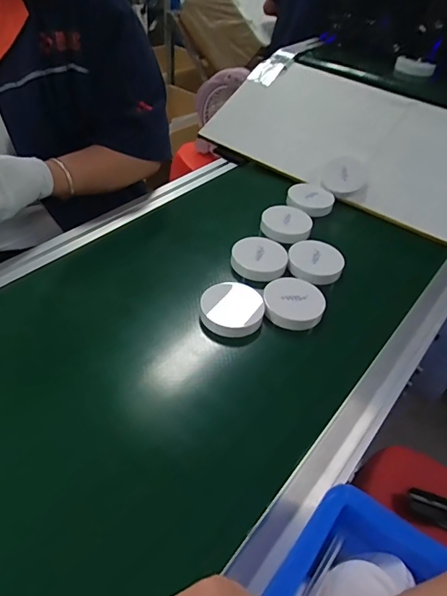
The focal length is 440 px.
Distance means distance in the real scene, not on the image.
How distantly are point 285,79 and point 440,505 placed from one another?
3.035ft

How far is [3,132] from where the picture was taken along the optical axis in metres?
0.631

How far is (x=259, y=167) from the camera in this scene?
33.19 inches

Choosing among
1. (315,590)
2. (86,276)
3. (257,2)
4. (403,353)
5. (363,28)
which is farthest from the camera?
(257,2)

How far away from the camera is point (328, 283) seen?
60.6 centimetres

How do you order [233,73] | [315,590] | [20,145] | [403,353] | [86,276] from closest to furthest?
[315,590] → [403,353] → [20,145] → [86,276] → [233,73]

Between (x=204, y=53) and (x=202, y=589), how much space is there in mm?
2539

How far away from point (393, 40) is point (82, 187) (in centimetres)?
74.3

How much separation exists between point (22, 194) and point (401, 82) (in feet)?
2.443

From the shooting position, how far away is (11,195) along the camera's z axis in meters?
0.558

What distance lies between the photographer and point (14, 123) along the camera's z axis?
619 millimetres

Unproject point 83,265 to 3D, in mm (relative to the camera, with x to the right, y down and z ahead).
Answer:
(-242, -57, 760)

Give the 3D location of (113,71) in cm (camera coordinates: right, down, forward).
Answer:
(-15.8, -32.4, 63.1)

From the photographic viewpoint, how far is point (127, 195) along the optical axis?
0.789m

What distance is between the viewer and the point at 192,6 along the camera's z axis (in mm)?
2188

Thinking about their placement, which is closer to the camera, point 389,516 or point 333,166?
point 389,516

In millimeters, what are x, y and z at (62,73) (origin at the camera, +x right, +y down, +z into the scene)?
(-221, -308, 604)

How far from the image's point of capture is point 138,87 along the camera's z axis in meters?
0.668

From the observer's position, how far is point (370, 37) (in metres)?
1.017

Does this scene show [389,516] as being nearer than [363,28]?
Yes

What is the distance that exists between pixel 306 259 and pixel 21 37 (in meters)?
0.483

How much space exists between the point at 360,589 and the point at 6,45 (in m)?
0.719

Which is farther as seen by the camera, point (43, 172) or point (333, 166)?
point (333, 166)
